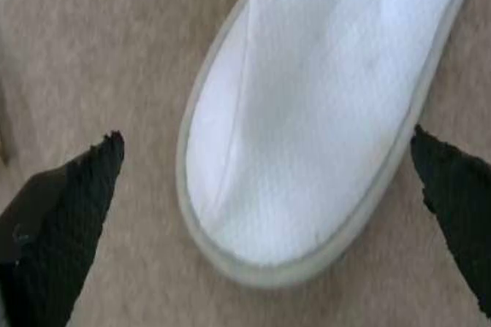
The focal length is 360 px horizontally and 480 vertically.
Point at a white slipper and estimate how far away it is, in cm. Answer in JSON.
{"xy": [312, 84], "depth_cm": 16.4}
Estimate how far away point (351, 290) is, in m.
0.18
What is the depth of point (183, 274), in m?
0.21
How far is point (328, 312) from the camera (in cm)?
18.8
